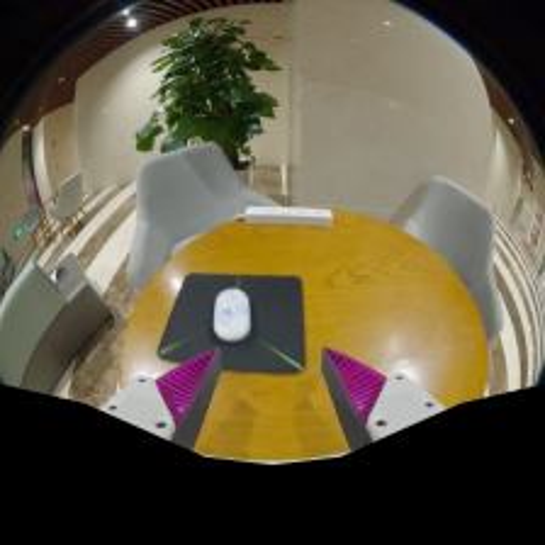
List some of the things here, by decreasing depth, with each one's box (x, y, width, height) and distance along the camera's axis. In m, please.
- gray chair: [127, 144, 153, 146]; 0.994 m
- white power strip: [243, 207, 90, 19]; 0.558 m
- white computer mouse: [212, 287, 39, 56]; 0.342 m
- black mouse pad: [158, 275, 146, 100]; 0.326 m

